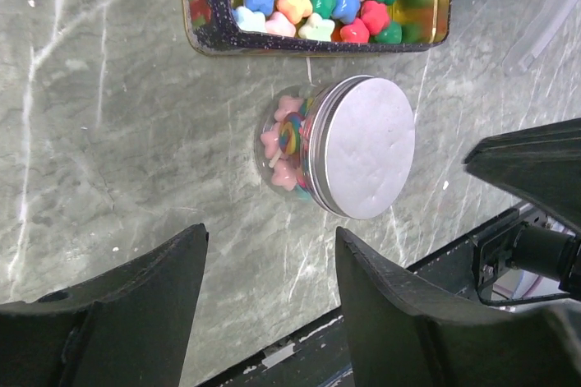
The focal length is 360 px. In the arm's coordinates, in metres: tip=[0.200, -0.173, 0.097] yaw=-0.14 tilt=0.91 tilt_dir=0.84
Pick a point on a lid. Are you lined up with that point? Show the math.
Lid: pixel (363, 160)
Spot straight below the gripper: (191, 199)
Gap right in the image ≈ 0.075 m
Gap up in the image ≈ 0.026 m
Image right, in the arm's axes = (cos(yaw), sin(yaw)) = (cos(-0.14), sin(-0.14)) = (0.990, -0.140)
Image up, in the arm's axes = (-sin(yaw), cos(yaw)) = (0.140, 0.990)
Move = gap right × image right + gap up × image up = 0.075 × (0.990, -0.140) + 0.026 × (0.140, 0.990) = (0.078, 0.015) m
New position = tip + move = (0.200, -0.173) + (0.078, 0.015) = (0.278, -0.158) m
Distance to move = √(0.078² + 0.015²) = 0.079 m
Lined up (within 0.02 m)? 0.079 ≥ 0.02, so no
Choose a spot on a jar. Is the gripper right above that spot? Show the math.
Jar: pixel (334, 142)
Spot straight below the gripper: (191, 199)
Gap right in the image ≈ 0.051 m
Gap up in the image ≈ 0.037 m
Image right, in the arm's axes = (cos(yaw), sin(yaw)) = (cos(-0.14), sin(-0.14)) = (0.990, -0.140)
Image up, in the arm's axes = (-sin(yaw), cos(yaw)) = (0.140, 0.990)
Move = gap right × image right + gap up × image up = 0.051 × (0.990, -0.140) + 0.037 × (0.140, 0.990) = (0.056, 0.029) m
New position = tip + move = (0.200, -0.173) + (0.056, 0.029) = (0.256, -0.144) m
Distance to move = √(0.056² + 0.029²) = 0.063 m
Lined up (within 0.02 m)? 0.063 ≥ 0.02, so no
